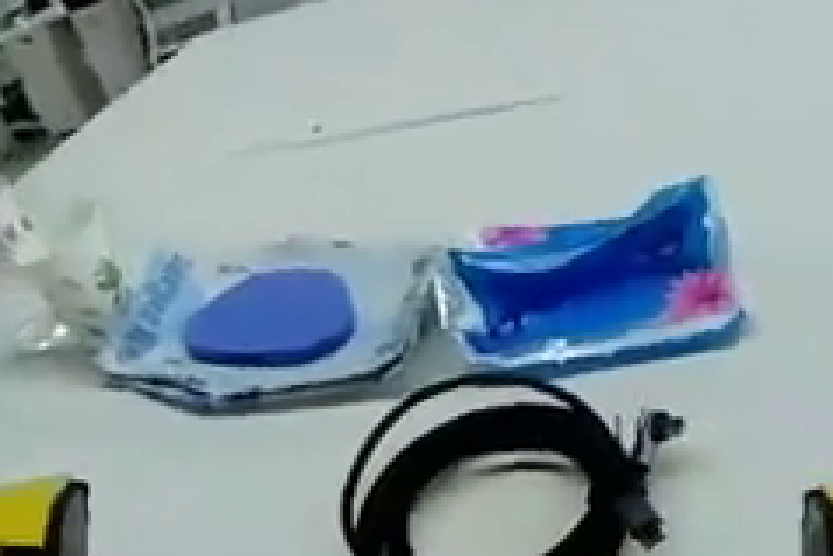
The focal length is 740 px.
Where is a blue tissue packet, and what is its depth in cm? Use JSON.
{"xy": [638, 284], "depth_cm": 33.9}
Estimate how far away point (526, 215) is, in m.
0.441
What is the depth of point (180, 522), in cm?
29.7
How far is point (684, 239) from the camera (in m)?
0.340
